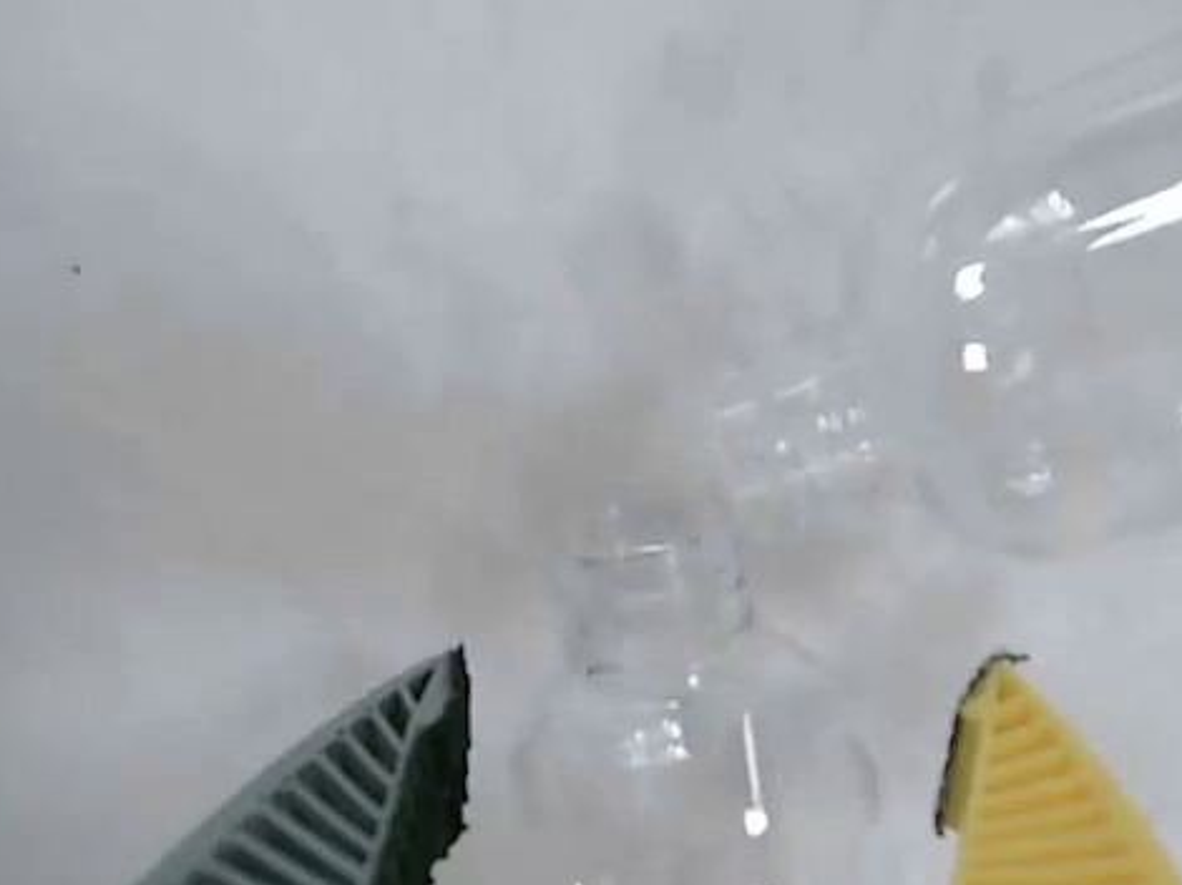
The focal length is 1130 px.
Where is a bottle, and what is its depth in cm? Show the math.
Position in the image: (695, 775)
Edge pixels: (532, 850), (874, 788)
Apparent size = sqrt((874 - 532)^2 + (850 - 788)^2) = 348 px
Actual size: about 4.5 cm
Distance = focal length * actual size / apparent size = 1130 * 4.5 / 348 = 14.6 cm
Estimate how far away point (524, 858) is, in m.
0.153
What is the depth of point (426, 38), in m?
0.120
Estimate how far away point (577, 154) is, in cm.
12.3
